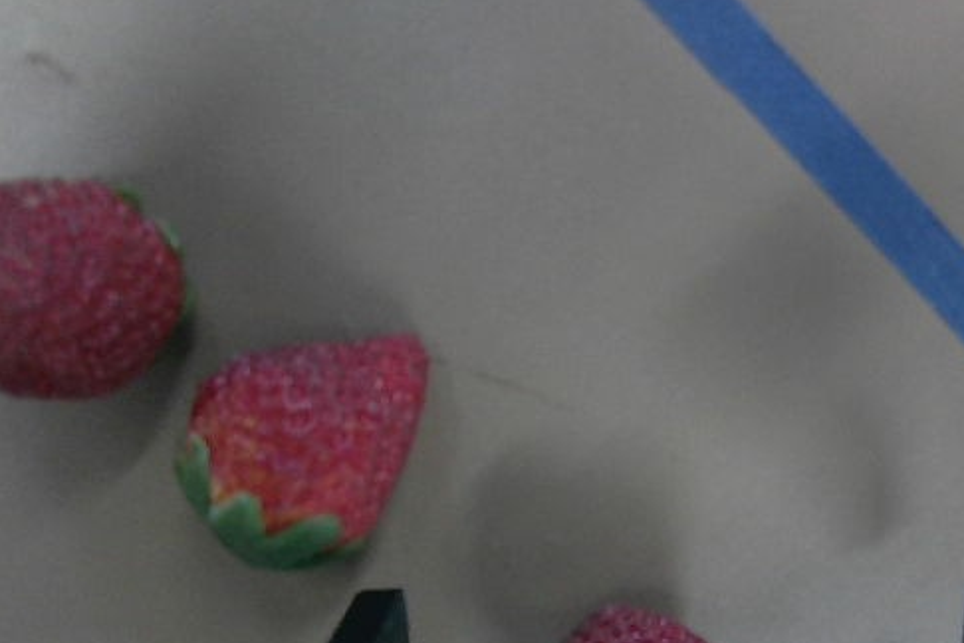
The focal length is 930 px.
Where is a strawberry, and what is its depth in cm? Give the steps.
Position in the image: (302, 431)
Edge pixels: (177, 467), (412, 445)
Size in the image = √((412 − 177)² + (467 − 445)²) = 236 px
Physical size ≈ 3.1 cm
Distance from the camera = focal length × physical size / size in the image = 930 × 3.1 / 236 = 12.2 cm
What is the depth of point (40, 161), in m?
0.137
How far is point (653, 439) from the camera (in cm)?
15.0
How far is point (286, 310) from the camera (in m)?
0.143
